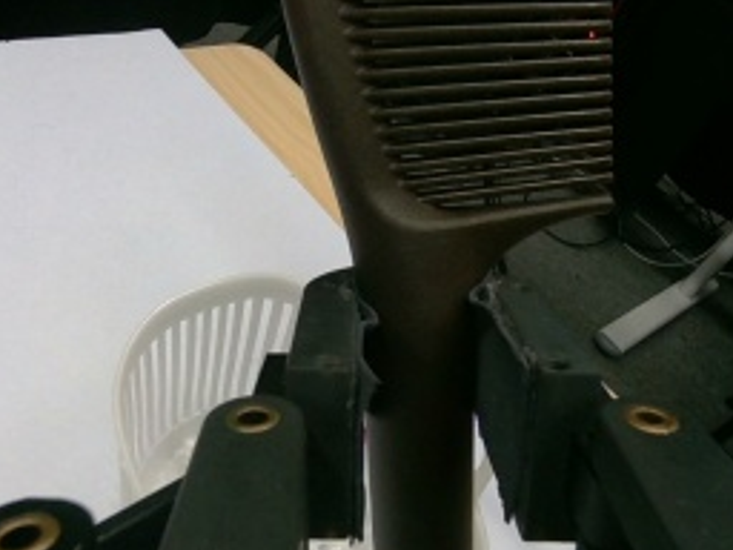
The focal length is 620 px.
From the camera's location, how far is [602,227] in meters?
1.675

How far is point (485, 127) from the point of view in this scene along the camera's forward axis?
80 mm

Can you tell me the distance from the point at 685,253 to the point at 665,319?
0.990 ft

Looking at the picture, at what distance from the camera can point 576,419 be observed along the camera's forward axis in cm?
7.0

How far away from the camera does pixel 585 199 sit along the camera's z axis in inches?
3.32

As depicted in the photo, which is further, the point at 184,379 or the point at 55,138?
the point at 55,138

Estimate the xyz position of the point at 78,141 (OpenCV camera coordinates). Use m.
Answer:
(-0.187, -0.087, 0.404)

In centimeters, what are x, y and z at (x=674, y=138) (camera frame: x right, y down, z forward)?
(69.7, -30.8, 141.0)

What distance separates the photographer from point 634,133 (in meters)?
1.517

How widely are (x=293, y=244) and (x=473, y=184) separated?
0.320 m

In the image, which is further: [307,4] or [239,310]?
[239,310]

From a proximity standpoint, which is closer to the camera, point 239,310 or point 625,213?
point 239,310

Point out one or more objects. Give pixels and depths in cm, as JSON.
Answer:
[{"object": "comb", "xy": [476, 73], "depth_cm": 7.8}, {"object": "basket", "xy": [190, 359], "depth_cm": 25.0}]

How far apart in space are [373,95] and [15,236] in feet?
1.072

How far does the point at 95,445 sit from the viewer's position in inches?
10.79

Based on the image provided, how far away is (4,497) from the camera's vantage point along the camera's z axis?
249 mm

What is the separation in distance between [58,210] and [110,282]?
0.062 meters

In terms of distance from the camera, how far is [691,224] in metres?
1.748
